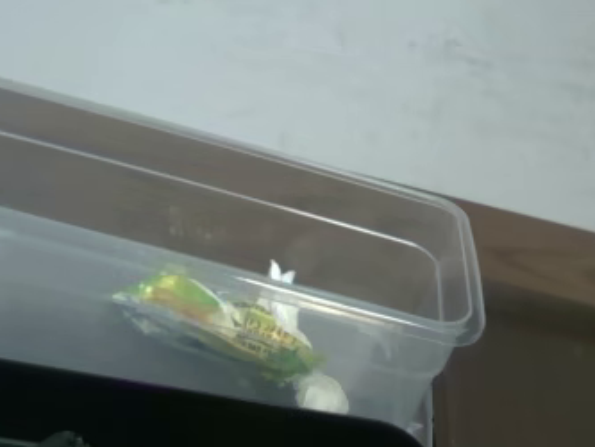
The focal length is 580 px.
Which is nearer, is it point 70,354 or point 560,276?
point 70,354

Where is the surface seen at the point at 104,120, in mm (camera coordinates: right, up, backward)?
(-118, 63, -373)

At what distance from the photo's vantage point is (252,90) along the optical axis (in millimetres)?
601

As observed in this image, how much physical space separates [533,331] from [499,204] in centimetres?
22.7

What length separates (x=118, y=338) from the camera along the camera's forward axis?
10.81 inches

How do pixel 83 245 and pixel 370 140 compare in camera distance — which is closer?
pixel 83 245

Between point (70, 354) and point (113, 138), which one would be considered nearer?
point (70, 354)

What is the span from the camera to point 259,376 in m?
0.271

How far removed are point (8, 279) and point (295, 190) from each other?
0.541ft

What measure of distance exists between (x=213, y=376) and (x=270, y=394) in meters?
0.028

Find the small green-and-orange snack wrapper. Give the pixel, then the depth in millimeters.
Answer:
[217, 317], 254 millimeters

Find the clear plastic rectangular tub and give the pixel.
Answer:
[458, 281]

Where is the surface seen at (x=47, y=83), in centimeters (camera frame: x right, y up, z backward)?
(-25.5, 14.3, -62.4)

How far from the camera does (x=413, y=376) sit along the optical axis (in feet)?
0.827

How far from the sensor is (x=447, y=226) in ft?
1.092

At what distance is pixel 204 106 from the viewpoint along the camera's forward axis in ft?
2.018

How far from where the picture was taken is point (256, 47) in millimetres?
581

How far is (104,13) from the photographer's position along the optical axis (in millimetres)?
585

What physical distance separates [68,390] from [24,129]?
194 mm
